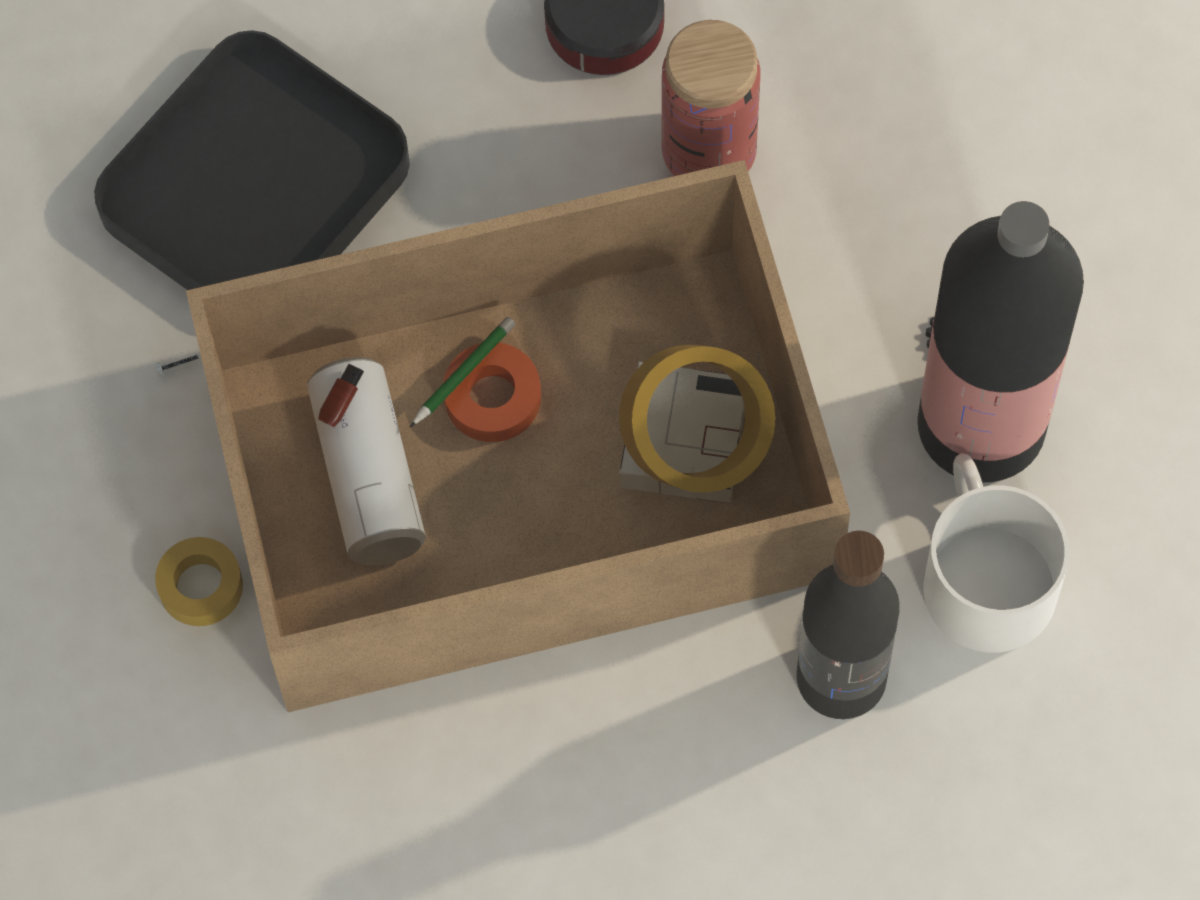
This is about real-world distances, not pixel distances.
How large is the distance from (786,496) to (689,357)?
0.459ft

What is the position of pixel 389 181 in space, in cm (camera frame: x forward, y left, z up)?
(250.1, 14.6, 18.7)

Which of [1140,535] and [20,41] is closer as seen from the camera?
[1140,535]

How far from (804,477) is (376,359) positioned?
308 millimetres

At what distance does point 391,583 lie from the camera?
2.410 metres

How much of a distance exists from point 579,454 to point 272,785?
0.307m

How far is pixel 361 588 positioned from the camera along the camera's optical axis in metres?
2.409

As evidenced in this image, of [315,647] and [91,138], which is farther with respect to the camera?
[91,138]

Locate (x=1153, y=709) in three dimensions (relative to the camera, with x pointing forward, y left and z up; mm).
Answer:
(2371, -365, -171)

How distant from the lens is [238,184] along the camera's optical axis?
252.4 centimetres

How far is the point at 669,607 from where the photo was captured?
2378 millimetres

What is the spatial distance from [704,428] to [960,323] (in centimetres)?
25.3

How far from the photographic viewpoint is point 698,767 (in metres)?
2.361

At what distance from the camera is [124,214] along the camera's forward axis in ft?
8.258

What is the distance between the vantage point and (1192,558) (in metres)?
2.411

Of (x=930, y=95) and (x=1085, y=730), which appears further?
(x=930, y=95)

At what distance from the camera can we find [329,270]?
2370 mm
